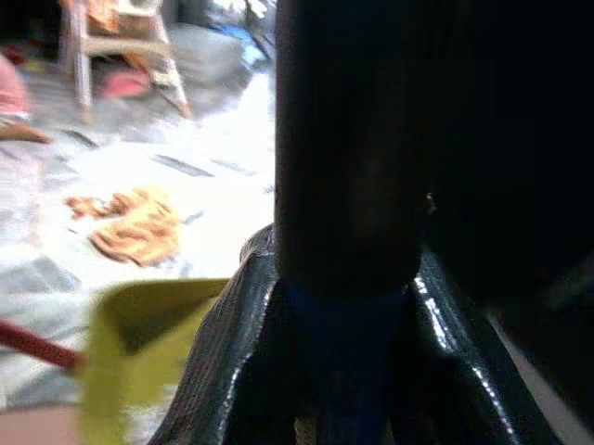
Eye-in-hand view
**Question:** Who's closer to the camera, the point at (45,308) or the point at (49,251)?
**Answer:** That would be the point at (45,308).

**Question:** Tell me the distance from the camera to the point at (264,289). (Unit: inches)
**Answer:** I'd say 2.4 in.

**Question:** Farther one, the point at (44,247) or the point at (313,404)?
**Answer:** Looks like the point at (44,247).

